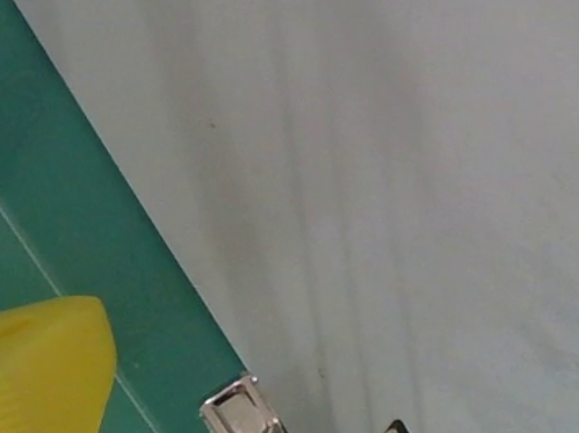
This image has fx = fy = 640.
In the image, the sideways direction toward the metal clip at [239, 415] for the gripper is left.
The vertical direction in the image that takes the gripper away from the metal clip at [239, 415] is up.
